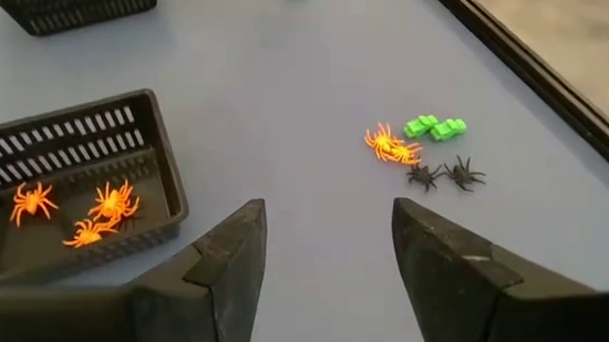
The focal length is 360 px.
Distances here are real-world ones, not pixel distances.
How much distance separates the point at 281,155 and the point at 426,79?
17.8cm

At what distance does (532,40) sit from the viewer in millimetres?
1887

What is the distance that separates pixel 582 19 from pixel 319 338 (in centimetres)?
256.6

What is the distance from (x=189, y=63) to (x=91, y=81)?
0.092m

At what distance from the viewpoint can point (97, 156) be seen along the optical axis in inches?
10.85

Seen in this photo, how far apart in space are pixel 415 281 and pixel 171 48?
35.1 centimetres

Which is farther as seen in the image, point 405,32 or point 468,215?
point 405,32

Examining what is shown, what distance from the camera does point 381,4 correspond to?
1.419ft

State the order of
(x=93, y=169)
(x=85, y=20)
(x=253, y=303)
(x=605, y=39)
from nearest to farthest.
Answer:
(x=253, y=303), (x=93, y=169), (x=85, y=20), (x=605, y=39)

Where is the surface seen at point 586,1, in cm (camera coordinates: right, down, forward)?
(166.9, -100.4, 214.1)

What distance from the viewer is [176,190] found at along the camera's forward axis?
0.716 feet

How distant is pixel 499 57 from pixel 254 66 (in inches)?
10.67

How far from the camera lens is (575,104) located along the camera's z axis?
0.351 m

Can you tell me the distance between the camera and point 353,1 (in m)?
0.432

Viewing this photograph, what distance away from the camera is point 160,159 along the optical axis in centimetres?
27.3

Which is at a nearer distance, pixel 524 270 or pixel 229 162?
pixel 524 270

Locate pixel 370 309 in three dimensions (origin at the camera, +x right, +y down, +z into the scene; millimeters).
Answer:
(44, 92, 245)

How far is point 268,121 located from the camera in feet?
1.059

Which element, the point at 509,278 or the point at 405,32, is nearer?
the point at 509,278

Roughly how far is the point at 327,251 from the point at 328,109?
13.7 centimetres

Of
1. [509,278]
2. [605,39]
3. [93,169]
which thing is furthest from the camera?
[605,39]

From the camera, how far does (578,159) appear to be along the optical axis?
1.083ft

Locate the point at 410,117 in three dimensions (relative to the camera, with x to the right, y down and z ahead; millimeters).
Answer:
(99, -50, 340)
